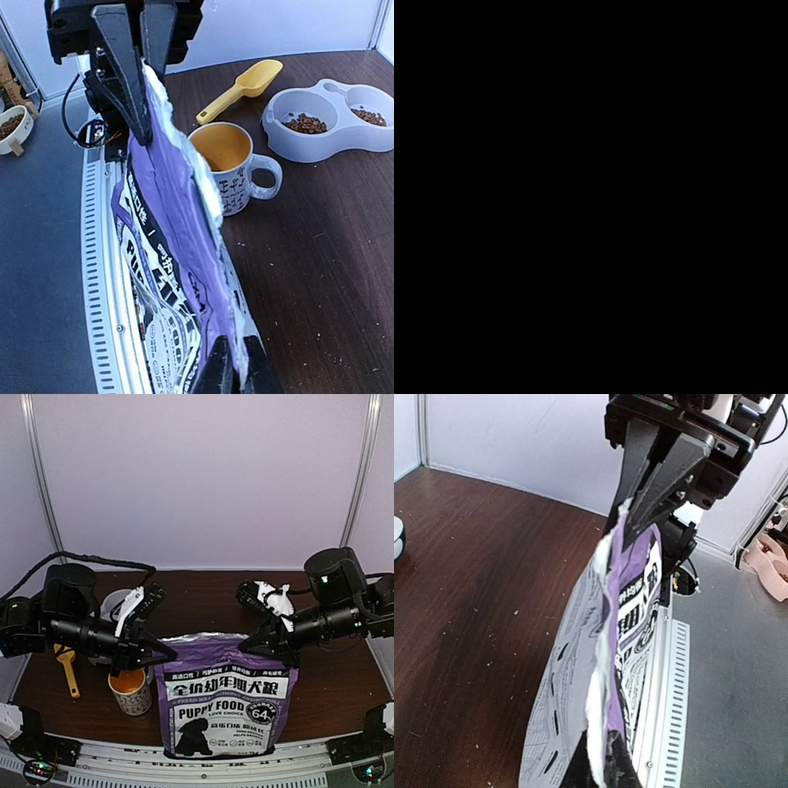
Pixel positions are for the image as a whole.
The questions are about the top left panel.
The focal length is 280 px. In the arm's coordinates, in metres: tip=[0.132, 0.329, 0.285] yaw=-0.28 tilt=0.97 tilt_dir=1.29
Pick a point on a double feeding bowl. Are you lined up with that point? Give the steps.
Double feeding bowl: pixel (329, 146)
Going straight down, the gripper lands at: (238, 347)
Gap right in the picture ≈ 0.166 m
Gap up in the picture ≈ 0.318 m
Picture right, in the arm's axes = (cos(yaw), sin(yaw)) = (cos(-0.28), sin(-0.28)) = (0.961, -0.276)
Picture up, in the arm's axes = (-sin(yaw), cos(yaw)) = (0.276, 0.961)
Move = gap right * picture right + gap up * picture up = 0.166 * (0.961, -0.276) + 0.318 * (0.276, 0.961) = (0.247, 0.260) m
Target = tip + move = (0.132, 0.329) + (0.247, 0.260) = (0.379, 0.589) m
Length of the move = sqrt(0.247^2 + 0.260^2) = 0.359 m
Lined up (within 0.02 m)? 0.359 >= 0.02, so no
